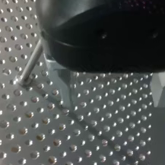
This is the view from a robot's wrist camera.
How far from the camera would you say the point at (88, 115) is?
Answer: 30.2 cm
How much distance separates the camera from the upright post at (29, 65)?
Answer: 25.3 cm
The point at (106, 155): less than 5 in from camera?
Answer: No
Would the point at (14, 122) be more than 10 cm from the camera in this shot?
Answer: Yes
